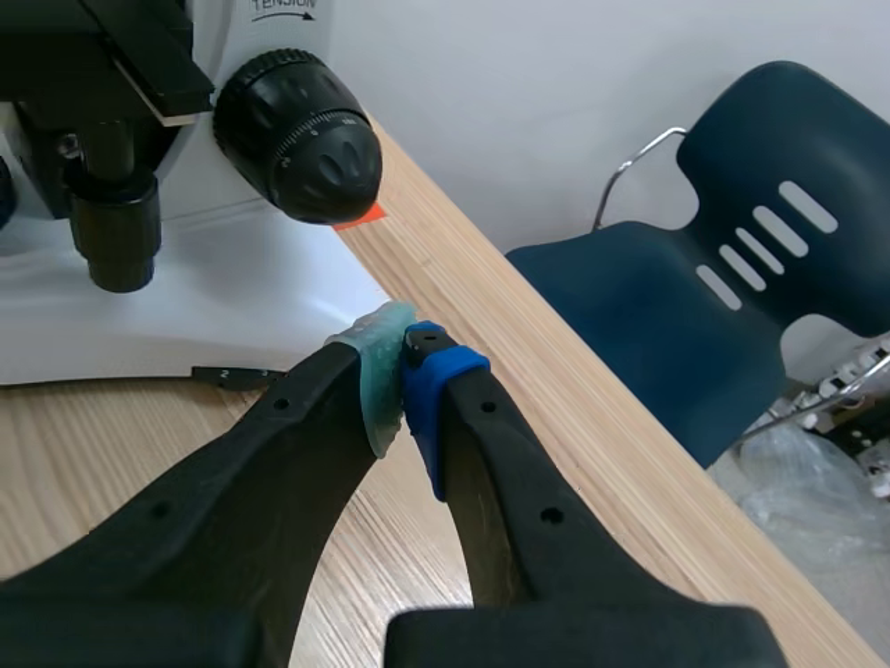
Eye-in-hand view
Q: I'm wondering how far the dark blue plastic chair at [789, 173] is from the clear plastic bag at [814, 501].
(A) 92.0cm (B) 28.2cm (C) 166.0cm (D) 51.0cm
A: A
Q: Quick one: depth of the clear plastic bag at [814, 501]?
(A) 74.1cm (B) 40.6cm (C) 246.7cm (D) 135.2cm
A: D
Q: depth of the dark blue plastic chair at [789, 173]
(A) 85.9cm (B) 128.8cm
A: A
